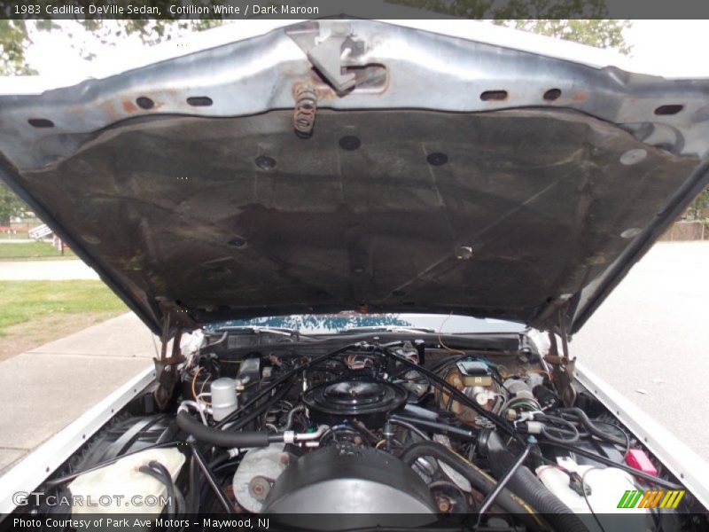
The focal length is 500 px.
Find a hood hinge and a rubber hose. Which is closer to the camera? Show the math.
Hood hinge: at (175, 356), depth ≈ 160.6 cm
Rubber hose: at (224, 434), depth ≈ 117.3 cm
Compare the depths: 117.3 < 160.6
Closer: rubber hose
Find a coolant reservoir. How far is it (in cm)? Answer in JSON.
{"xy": [125, 485], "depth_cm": 100.2}
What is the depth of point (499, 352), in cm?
180.7
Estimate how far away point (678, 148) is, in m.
0.84
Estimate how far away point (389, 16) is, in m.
0.70
